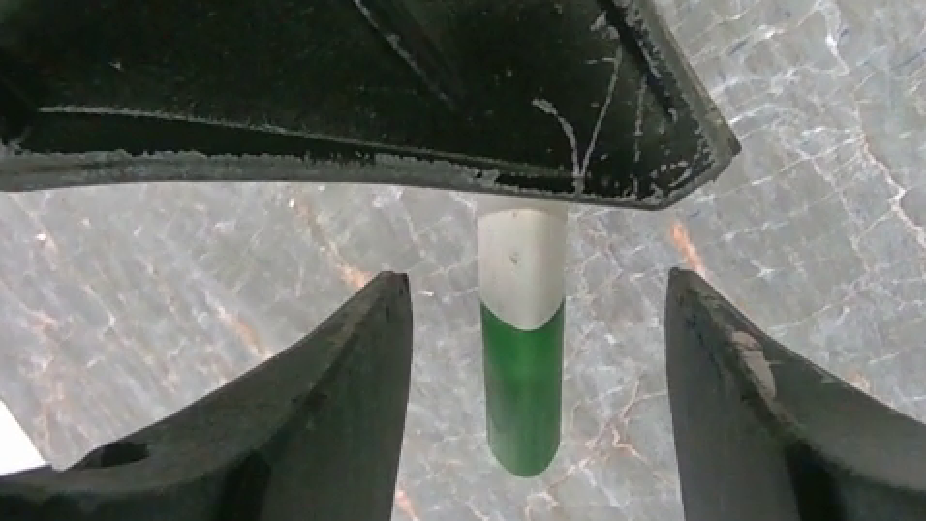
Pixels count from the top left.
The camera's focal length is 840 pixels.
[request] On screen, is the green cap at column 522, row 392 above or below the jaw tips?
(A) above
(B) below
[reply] (B)
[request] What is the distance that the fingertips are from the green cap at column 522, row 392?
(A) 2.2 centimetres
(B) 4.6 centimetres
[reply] (A)
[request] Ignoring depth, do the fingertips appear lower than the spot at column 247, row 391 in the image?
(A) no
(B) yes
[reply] (A)
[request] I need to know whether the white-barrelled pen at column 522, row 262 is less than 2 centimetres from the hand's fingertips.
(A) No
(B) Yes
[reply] (A)
